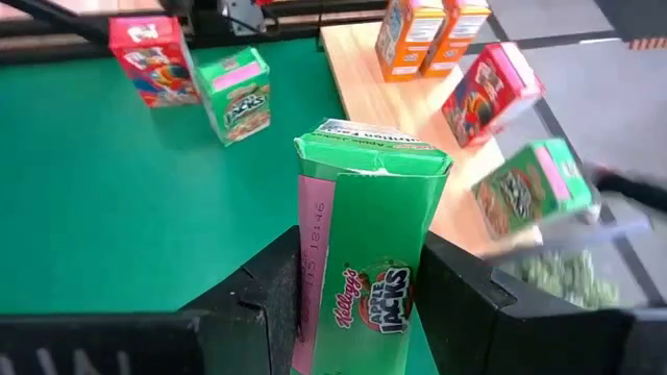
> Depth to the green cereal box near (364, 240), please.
Around 8.1 cm.
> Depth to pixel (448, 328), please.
Its depth is about 7.7 cm.
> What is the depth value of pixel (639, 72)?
Close to 185.7 cm.
